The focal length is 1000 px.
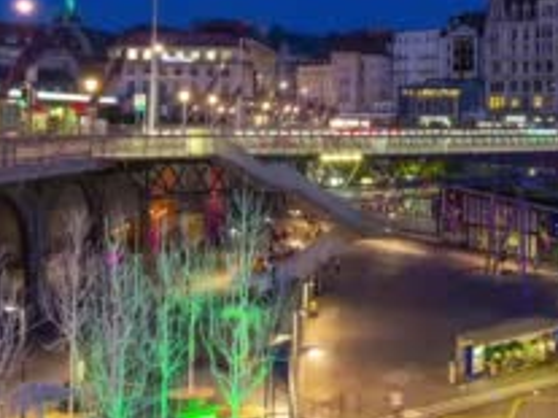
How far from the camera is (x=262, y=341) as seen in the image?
36.9 m

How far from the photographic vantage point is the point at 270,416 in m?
32.8

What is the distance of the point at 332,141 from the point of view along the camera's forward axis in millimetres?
62957

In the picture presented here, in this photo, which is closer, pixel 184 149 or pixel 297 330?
pixel 297 330

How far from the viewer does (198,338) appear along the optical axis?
43183mm

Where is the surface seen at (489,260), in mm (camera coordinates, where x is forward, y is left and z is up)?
(70020, -15058, -3681)

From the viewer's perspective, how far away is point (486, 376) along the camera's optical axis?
41.3 m

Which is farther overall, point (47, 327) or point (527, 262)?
point (527, 262)

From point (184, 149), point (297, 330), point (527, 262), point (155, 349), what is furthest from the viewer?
point (527, 262)

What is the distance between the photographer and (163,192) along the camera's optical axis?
2464 inches

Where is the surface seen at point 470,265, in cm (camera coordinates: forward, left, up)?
(7050, -1378, -408)

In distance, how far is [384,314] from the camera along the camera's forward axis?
54183mm

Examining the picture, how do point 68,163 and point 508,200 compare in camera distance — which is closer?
point 68,163

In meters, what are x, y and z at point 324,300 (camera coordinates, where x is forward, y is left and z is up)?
(58.13, -2.74, -5.34)

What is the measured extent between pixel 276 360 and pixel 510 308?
1937 centimetres

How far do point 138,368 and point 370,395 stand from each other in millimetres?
10008

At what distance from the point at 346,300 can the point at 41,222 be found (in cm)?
1815

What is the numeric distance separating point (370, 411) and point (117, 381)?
15.6 metres

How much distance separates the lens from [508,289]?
2401 inches

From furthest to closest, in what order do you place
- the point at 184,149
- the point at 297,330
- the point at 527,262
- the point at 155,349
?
the point at 527,262 → the point at 184,149 → the point at 297,330 → the point at 155,349

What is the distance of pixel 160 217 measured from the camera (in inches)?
2684

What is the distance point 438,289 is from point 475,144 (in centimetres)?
1497

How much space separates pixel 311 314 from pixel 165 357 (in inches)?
1049
